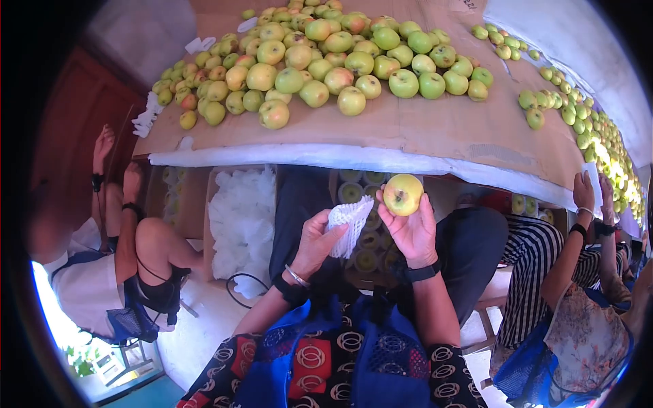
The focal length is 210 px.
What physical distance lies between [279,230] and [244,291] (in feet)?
0.72

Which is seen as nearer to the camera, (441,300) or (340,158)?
(441,300)

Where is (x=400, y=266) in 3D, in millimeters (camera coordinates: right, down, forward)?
(101, 104, 369)

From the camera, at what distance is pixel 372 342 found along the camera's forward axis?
0.718 ft

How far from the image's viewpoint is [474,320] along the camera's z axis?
0.71m

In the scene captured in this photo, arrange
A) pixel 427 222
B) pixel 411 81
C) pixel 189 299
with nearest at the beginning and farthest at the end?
pixel 427 222, pixel 411 81, pixel 189 299

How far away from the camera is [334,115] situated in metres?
0.42

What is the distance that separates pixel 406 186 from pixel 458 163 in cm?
18.2

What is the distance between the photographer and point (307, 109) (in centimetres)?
42.0

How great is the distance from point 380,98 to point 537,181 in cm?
45.4

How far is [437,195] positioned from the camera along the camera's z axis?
77.8cm

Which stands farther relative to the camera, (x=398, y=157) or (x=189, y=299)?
(x=189, y=299)

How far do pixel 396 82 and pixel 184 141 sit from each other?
0.59 m

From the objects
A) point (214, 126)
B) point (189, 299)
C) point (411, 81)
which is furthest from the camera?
point (189, 299)

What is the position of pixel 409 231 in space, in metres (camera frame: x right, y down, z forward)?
(0.106, 0.034, 0.342)

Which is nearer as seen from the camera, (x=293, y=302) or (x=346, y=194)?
(x=293, y=302)

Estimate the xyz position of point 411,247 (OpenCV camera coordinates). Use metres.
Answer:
(0.108, 0.060, 0.333)

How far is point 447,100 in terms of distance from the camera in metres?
0.41

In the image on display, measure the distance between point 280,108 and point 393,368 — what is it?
480 millimetres

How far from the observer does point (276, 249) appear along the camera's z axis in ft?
1.47

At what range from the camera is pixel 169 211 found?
2.230 feet

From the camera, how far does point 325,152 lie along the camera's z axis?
1.346ft

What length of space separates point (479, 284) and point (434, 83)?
42.2cm
